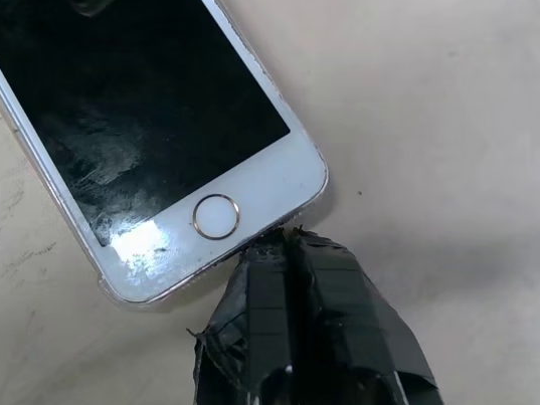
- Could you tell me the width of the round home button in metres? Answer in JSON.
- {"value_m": 0.01}
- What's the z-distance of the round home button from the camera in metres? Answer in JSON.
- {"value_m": 0.09}
